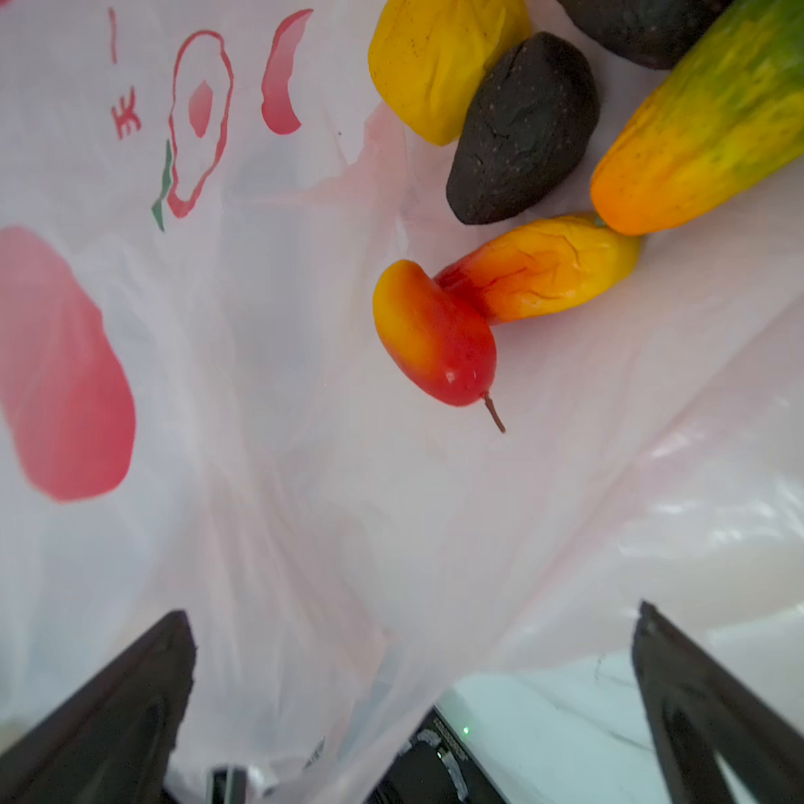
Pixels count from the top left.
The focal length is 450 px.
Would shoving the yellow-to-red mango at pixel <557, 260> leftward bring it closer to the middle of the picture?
yes
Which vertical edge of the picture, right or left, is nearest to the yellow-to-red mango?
right
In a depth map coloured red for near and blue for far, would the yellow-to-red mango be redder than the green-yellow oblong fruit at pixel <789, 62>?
no
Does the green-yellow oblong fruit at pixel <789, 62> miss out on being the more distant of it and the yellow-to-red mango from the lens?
yes
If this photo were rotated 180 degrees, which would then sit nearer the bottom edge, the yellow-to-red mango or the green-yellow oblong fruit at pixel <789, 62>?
the green-yellow oblong fruit
